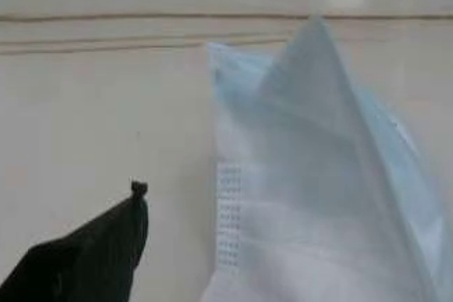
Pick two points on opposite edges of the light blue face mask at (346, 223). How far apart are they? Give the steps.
Real size: about 9.0 cm
Edges: (216, 211), (450, 233)
Size in pixels = sqrt((450 - 216)^2 + (233 - 211)^2) = 235 px
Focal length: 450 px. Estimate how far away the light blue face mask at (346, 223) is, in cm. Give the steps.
Distance from the camera = focal length * real size / size in pixels = 450 * 9.0 / 235 = 17.2 cm
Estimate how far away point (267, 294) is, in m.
0.162
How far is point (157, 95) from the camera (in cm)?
23.4
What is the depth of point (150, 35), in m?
0.269
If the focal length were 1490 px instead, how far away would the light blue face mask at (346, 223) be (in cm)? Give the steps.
Distance from the camera = focal length * real size / size in pixels = 1490 * 9.0 / 235 = 57.1 cm
